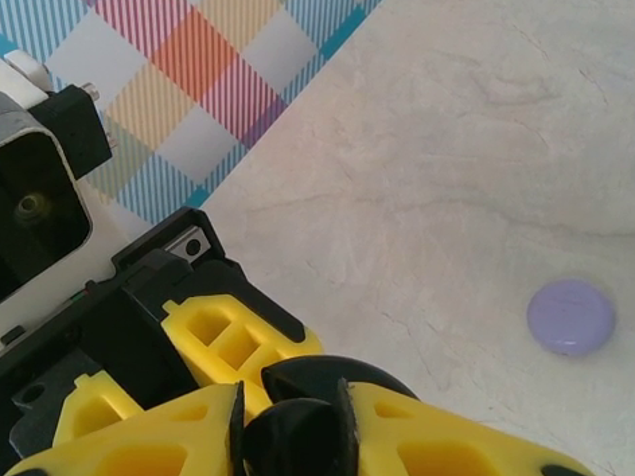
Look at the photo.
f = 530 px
<question>Can you tell how much farther the camera is from point (366,187) than from the round lavender case seen at (572,319), in centimetres? Just the number.</question>
<answer>19.6</answer>
<question>the depth at point (20,41), in centimetres? Just the number.</question>
<answer>56.0</answer>
<question>between point (281,2) and point (450,260) which is further from camera</question>
<answer>point (281,2)</answer>
